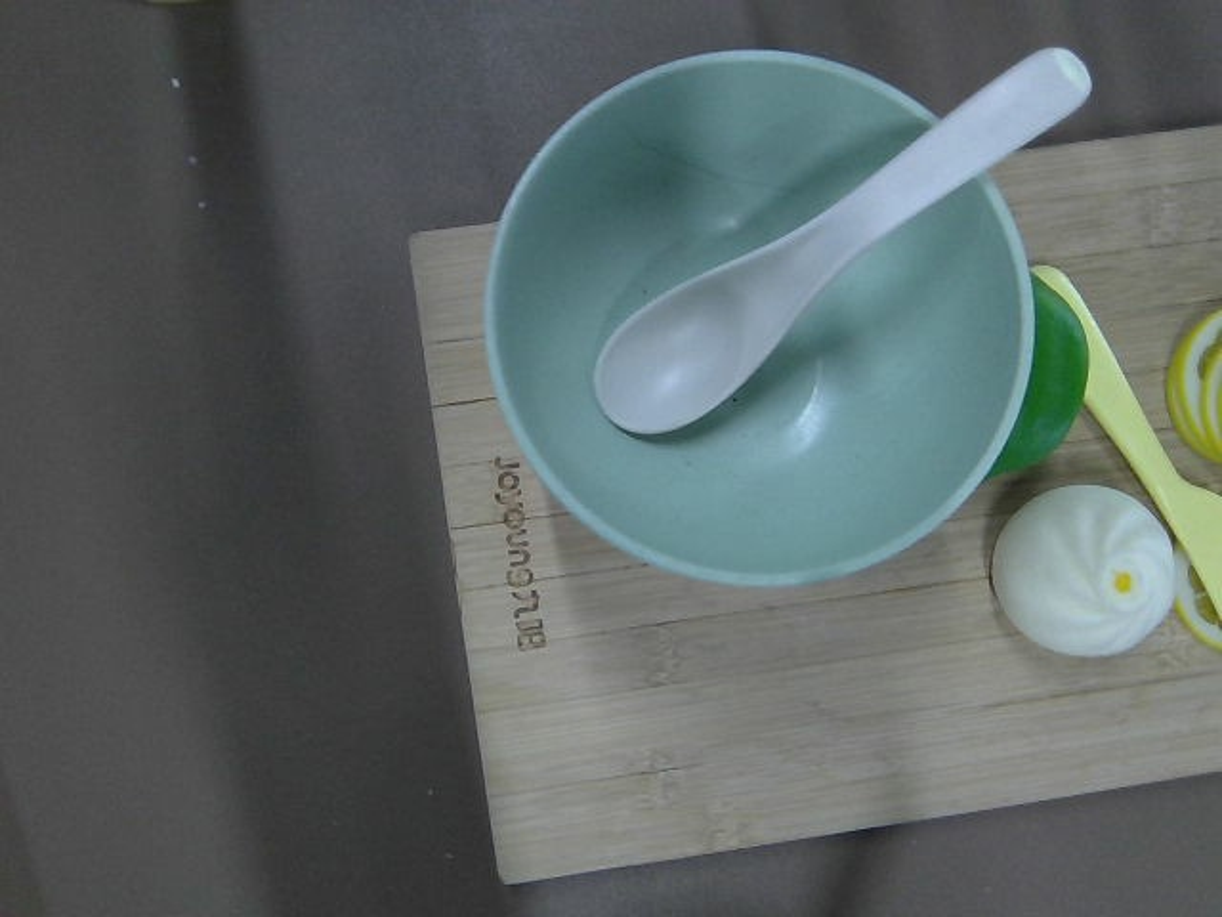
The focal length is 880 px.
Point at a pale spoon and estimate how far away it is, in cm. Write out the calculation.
Position in the image: (802, 256)
Opposite edges: (603, 409), (1089, 73)
Size in the image = sqrt((1089 - 603)**2 + (409 - 73)**2) = 591 px
Actual size ~ 15.0 cm
Distance from the camera = focal length * actual size / size in the image = 880 * 15.0 / 591 = 22.3 cm
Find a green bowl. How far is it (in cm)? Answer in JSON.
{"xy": [573, 249], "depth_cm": 24.6}
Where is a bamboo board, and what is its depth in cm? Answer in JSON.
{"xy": [632, 728], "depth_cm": 32.2}
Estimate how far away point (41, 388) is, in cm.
32.8
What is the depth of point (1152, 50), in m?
0.339
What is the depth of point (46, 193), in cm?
32.9
